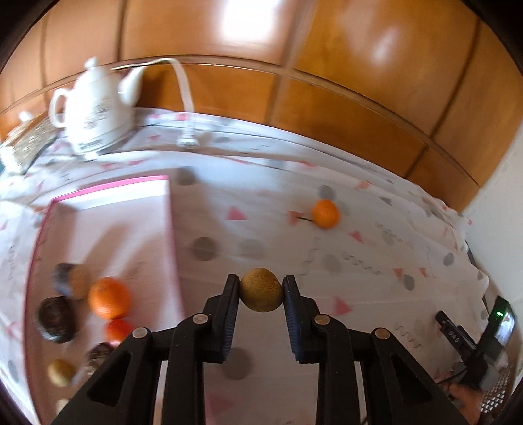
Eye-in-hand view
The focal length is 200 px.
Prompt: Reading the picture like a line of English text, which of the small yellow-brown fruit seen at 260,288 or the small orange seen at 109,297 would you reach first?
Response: the small orange

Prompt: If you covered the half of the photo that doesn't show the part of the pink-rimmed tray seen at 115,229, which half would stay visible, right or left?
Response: left

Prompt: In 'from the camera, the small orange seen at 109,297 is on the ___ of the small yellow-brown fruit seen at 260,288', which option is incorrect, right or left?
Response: right

